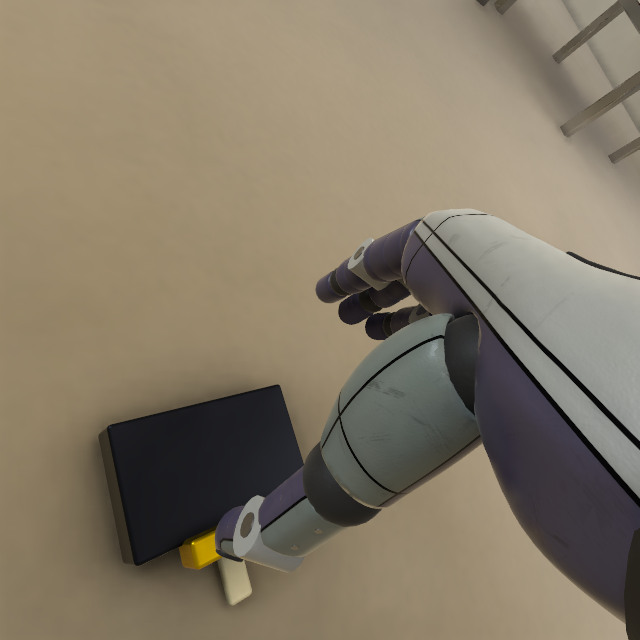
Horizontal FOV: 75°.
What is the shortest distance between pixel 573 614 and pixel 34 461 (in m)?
0.439

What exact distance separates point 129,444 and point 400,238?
0.481 ft

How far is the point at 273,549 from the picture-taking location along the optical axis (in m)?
0.112

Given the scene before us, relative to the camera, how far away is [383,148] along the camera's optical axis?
18.79 inches

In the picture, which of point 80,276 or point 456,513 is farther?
point 456,513

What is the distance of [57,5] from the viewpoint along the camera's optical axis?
27.9 centimetres

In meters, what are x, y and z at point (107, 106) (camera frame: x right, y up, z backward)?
(-0.140, 0.140, -0.272)

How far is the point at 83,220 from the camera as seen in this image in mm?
234

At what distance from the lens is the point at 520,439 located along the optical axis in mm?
62

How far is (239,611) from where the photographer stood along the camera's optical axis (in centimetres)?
20.6

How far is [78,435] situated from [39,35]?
25.2 centimetres

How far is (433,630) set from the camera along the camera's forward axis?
0.887 ft

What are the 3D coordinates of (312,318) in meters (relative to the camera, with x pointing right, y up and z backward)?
(-0.006, 0.001, -0.310)

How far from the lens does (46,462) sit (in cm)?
18.3

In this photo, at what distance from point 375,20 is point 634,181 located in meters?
1.469

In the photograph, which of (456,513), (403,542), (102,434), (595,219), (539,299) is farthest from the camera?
(595,219)

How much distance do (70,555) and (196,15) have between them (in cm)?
41.3

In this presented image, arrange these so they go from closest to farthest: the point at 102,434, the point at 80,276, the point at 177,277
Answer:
the point at 102,434, the point at 80,276, the point at 177,277

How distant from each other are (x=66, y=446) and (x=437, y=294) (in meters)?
0.181

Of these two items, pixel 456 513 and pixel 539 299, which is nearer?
pixel 539 299

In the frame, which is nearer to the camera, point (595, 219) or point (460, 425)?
point (460, 425)

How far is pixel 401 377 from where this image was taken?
0.272 feet

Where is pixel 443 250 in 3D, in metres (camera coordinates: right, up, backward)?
(0.031, 0.017, -0.103)
